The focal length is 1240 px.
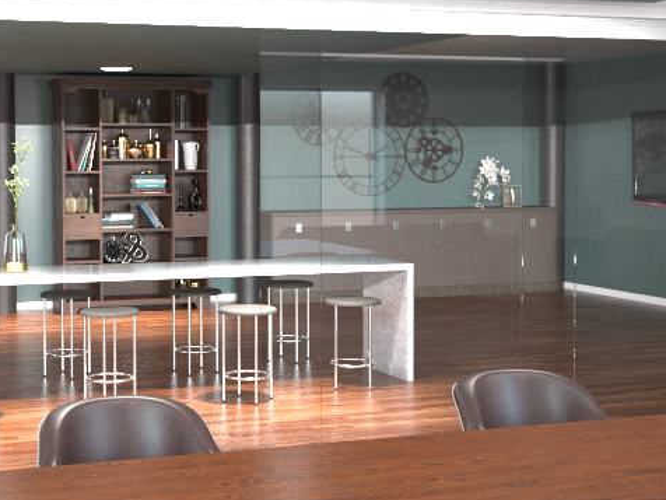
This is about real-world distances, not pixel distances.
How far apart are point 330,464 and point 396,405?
2920 millimetres

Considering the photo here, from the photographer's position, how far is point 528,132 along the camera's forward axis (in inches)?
224

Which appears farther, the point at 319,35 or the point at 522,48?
the point at 522,48

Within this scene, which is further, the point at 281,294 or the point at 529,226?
the point at 529,226

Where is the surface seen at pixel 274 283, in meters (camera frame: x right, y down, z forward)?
(-0.25, 0.14, 5.26)

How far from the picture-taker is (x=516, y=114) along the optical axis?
567 cm

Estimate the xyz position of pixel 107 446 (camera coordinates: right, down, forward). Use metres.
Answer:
(-0.54, 0.47, 2.97)

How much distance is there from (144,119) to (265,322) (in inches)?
225

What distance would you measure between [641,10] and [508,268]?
133 centimetres

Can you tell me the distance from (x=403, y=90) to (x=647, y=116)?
1.27 metres

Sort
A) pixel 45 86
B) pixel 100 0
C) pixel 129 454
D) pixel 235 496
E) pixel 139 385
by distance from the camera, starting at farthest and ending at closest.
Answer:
pixel 45 86, pixel 139 385, pixel 100 0, pixel 129 454, pixel 235 496

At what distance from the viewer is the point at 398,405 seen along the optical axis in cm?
553

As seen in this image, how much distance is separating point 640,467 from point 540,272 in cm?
316

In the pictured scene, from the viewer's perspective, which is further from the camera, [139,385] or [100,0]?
[139,385]

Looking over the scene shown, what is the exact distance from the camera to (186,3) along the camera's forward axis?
4.99 meters

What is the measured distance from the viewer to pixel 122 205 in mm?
10835

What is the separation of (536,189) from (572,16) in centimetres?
80

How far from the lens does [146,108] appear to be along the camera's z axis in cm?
1064

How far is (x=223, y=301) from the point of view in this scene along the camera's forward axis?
11.3 meters

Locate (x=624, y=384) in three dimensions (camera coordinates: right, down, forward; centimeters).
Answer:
(136, 63, 601)

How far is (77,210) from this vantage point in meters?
10.5

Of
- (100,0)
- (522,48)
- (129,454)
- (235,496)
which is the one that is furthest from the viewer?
(522,48)

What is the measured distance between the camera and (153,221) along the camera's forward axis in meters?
10.6
